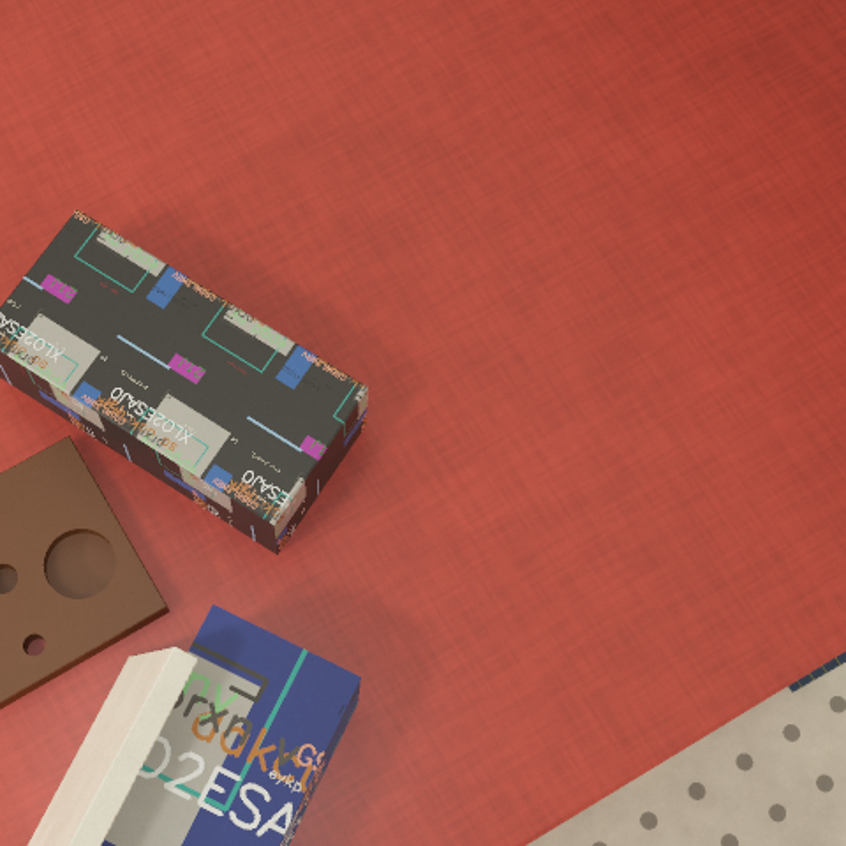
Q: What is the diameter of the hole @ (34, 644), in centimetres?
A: 0.9
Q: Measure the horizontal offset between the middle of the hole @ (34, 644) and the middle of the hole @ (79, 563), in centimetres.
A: 3.6
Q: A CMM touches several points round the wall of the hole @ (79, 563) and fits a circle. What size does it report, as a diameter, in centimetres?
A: 2.8
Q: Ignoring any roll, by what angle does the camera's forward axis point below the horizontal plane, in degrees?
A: 71
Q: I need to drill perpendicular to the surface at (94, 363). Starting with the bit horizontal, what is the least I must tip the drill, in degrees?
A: 90
